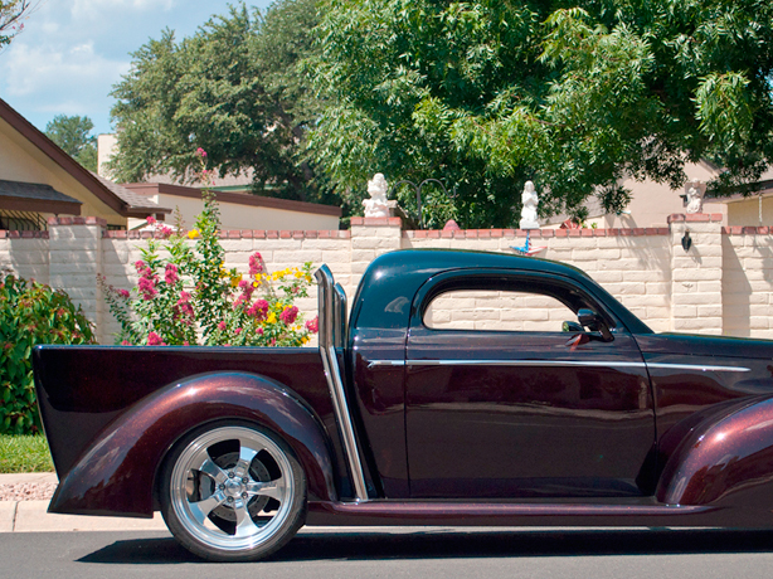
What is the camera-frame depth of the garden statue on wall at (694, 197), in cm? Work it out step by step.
Opposite edges: (693, 181), (694, 213)
Actual size across the line of sight: about 39.6 cm
Apparent size = sqrt((694 - 693)^2 + (213 - 181)^2) = 32 px
Focal length: about 990 px
Depth = focal length * actual size / apparent size = 990 * 39.6 / 32 = 1225.1 cm
